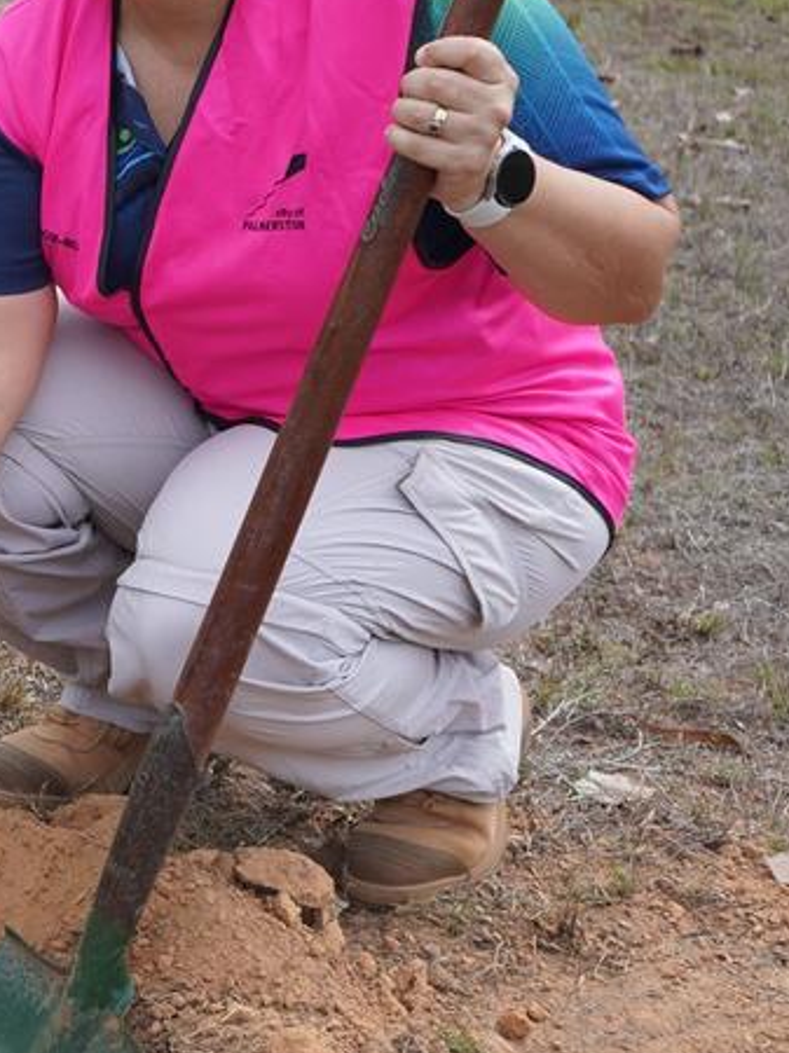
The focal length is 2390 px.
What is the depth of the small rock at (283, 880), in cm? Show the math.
Opposite edges: (234, 853), (335, 906)
Actual size ≈ 13.8 cm
Size in the image = sqrt((335 - 234)^2 + (906 - 853)^2) = 114 px
Distance = focal length * actual size / size in the image = 2390 * 13.8 / 114 = 289.3 cm
